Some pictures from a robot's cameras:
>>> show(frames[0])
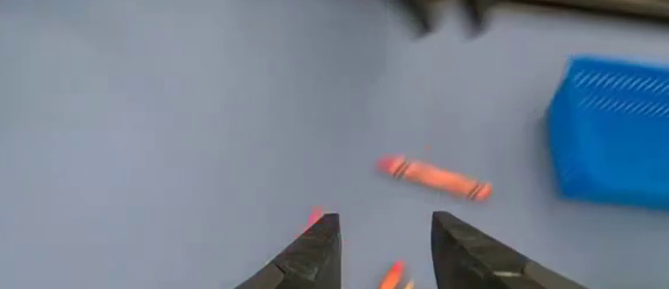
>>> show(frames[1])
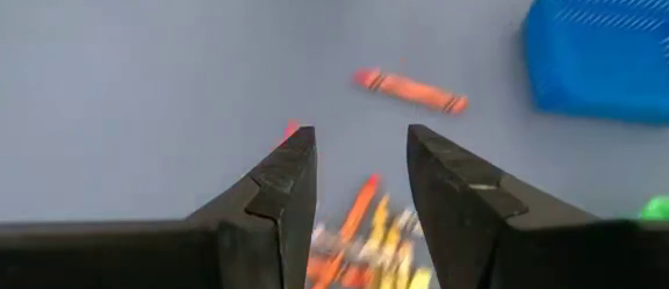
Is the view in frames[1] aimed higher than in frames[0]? No.
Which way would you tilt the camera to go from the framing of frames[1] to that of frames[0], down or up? Up.
